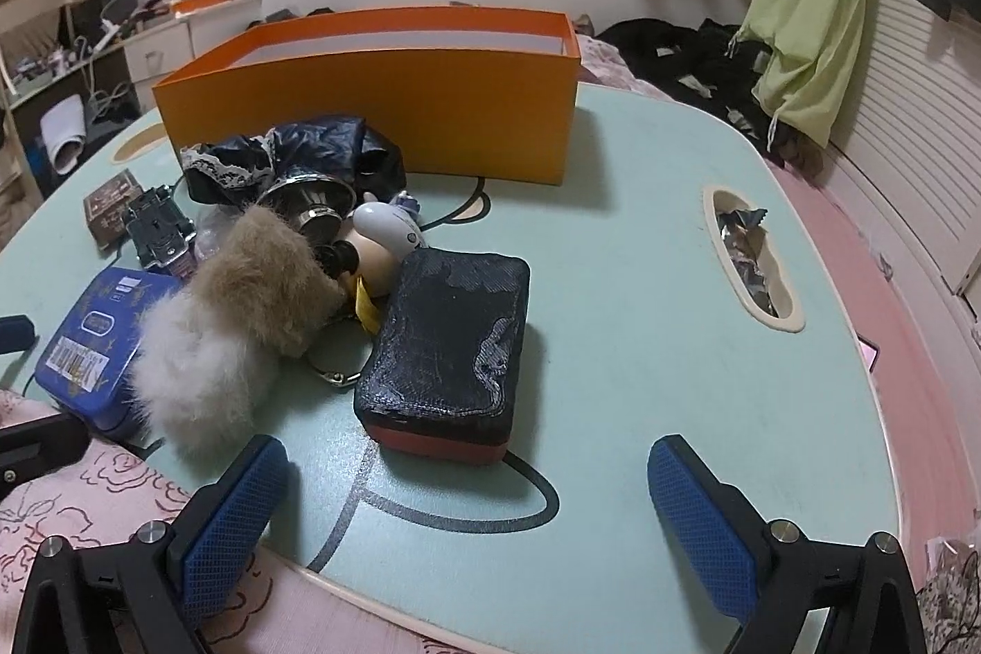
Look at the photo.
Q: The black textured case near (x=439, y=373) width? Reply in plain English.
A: The real width of the black textured case near (x=439, y=373) is roughly 1.4 inches.
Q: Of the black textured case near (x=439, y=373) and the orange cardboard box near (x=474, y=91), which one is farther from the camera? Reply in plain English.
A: In terms of distance to the camera, between the orange cardboard box near (x=474, y=91) and the black textured case near (x=439, y=373) the larger belongs to the orange cardboard box.
